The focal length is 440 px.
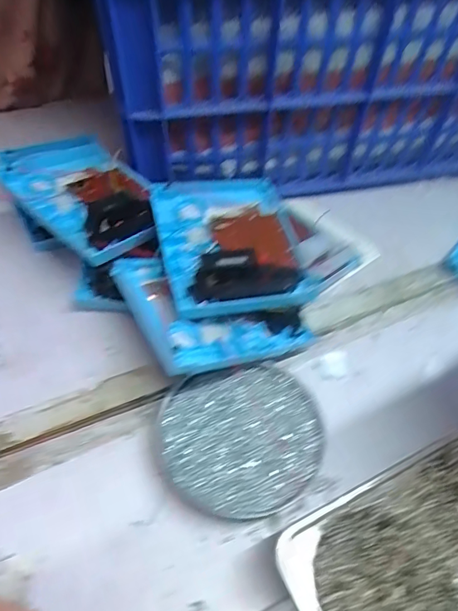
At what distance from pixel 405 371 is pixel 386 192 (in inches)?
12.00

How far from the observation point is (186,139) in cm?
50.5

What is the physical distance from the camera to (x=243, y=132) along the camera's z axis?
0.528 metres

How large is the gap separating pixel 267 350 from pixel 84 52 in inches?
20.77

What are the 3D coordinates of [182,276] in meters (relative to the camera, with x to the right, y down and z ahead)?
(-0.042, -0.026, 0.402)

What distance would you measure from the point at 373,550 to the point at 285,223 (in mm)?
303

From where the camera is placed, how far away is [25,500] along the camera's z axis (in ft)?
1.127

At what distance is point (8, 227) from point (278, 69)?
0.347 metres

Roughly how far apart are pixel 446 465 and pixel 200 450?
0.630 ft

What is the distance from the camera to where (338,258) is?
483 millimetres

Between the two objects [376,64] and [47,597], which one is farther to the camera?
[376,64]

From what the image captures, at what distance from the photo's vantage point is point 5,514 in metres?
0.335

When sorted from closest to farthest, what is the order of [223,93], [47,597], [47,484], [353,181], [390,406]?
[47,597]
[47,484]
[390,406]
[223,93]
[353,181]

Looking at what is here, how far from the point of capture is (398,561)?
0.295 meters

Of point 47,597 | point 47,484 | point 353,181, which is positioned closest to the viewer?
point 47,597

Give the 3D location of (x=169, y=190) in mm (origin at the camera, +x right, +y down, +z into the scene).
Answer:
(-62, -120, 466)

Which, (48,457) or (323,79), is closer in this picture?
(48,457)

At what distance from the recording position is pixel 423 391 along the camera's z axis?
429 millimetres

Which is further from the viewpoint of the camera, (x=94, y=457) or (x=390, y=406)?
(x=390, y=406)

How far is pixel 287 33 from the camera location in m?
0.443

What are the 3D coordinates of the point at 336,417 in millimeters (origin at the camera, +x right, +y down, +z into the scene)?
(99, 103, 408)

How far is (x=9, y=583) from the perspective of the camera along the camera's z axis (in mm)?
307

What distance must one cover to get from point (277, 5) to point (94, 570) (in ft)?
1.640
